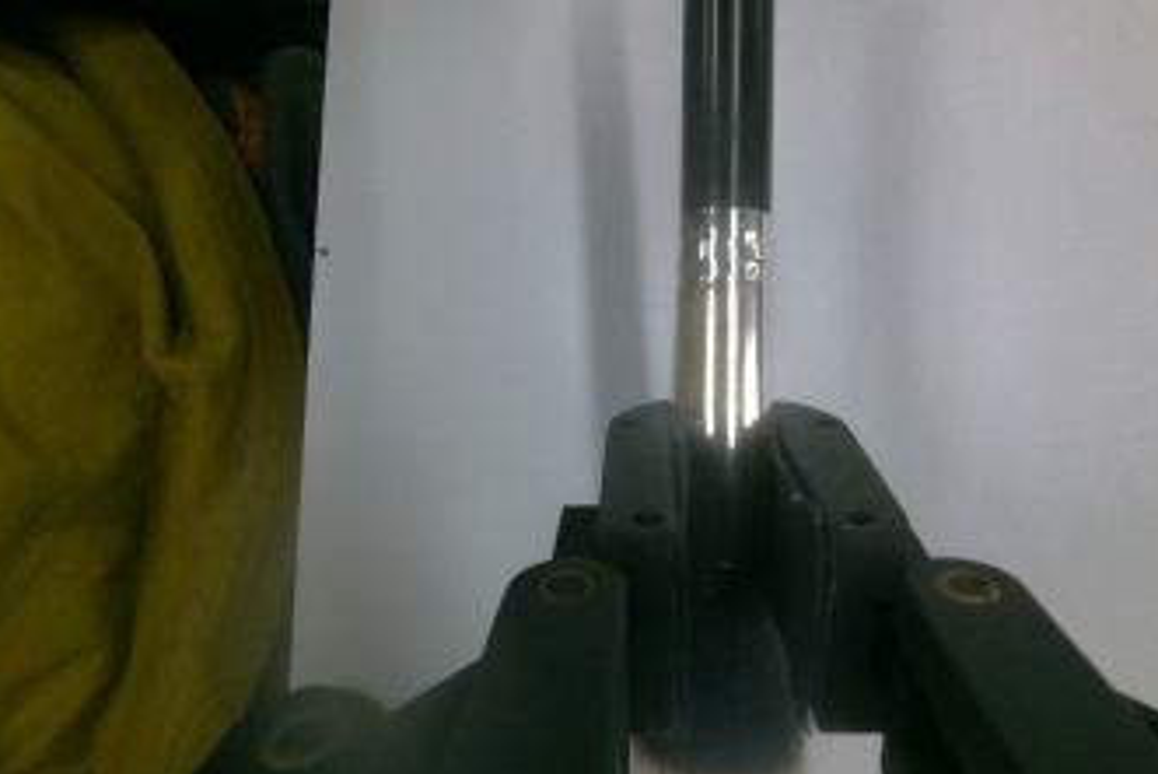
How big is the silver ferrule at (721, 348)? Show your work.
Physical size ≈ 2.6 cm
Opposite edges: (719, 442), (725, 208)
Size in pixels = √((725 - 719)² + (442 - 208)²) = 234 px
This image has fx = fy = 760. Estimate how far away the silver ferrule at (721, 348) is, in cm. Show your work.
Depth = focal length × physical size / size in pixels = 760 × 2.6 / 234 = 8.4 cm
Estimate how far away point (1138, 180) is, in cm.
17.0
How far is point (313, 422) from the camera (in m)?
0.165
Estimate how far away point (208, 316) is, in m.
0.235
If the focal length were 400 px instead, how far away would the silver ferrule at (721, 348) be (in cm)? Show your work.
Depth = focal length × physical size / size in pixels = 400 × 2.6 / 234 = 4.4 cm
